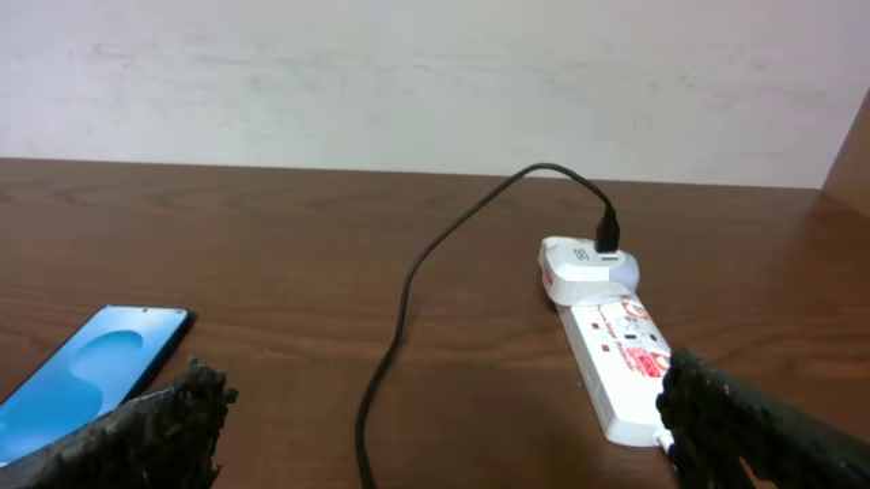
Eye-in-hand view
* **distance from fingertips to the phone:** 0.301m
